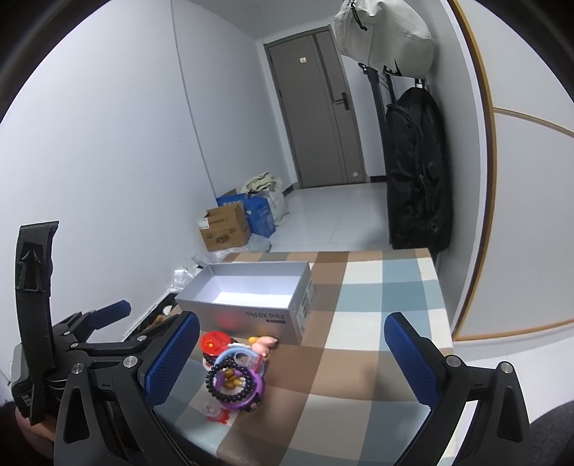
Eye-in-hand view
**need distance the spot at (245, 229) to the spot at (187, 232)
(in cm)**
36.0 centimeters

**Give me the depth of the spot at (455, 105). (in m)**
0.270 meters

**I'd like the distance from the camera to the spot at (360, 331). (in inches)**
9.7 inches

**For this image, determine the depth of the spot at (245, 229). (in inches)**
51.7 inches

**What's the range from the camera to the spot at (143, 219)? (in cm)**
94.8 centimeters

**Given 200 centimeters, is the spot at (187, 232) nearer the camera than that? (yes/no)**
yes

